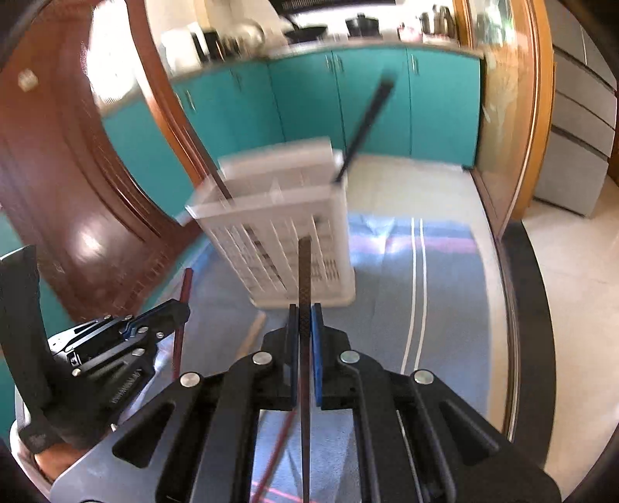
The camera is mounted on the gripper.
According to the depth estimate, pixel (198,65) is 762 mm from the camera.
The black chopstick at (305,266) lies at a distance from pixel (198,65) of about 1178 mm.
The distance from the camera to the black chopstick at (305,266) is 137 mm.
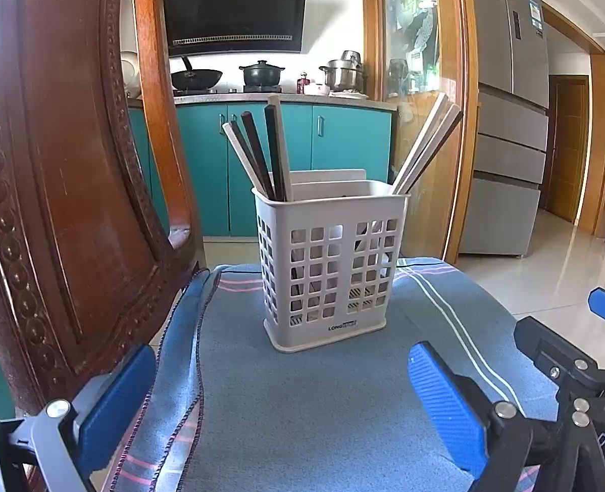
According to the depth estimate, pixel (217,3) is 1331 mm from the camera.
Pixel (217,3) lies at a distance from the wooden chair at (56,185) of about 1851 mm.
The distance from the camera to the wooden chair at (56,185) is 125 mm.
